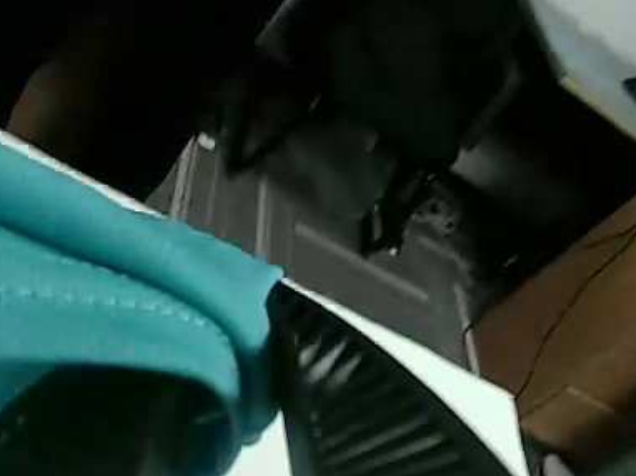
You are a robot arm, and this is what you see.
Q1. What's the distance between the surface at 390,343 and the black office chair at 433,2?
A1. Approx. 1.483 meters

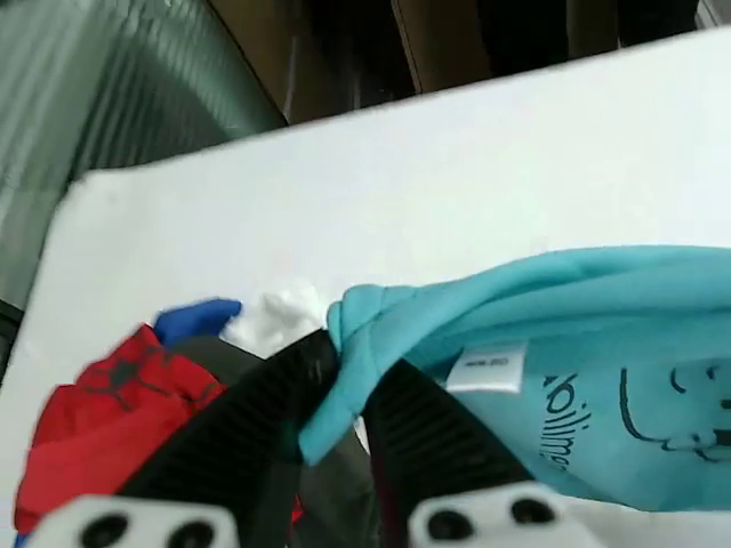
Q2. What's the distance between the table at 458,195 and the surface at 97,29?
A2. Approx. 0.620 meters

